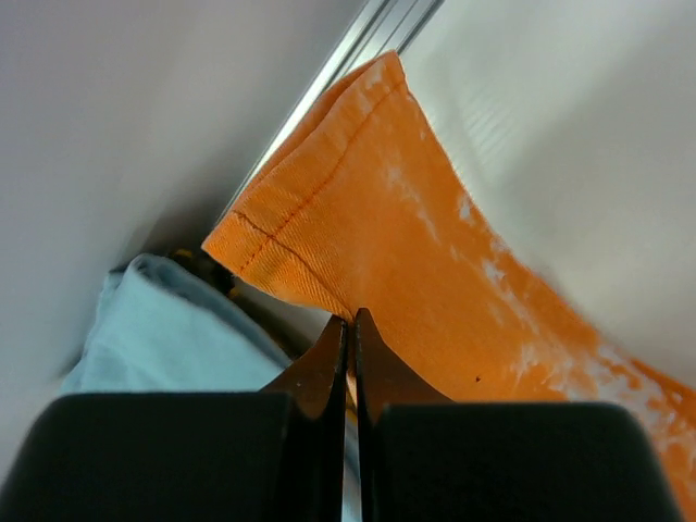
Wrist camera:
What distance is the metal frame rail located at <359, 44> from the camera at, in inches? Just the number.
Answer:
12.0
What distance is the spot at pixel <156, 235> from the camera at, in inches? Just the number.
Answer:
13.8
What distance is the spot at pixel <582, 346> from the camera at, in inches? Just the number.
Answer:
10.7
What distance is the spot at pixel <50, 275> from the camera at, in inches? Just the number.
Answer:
11.0
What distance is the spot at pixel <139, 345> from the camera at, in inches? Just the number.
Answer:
13.0
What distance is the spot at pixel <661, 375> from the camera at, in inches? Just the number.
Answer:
10.5
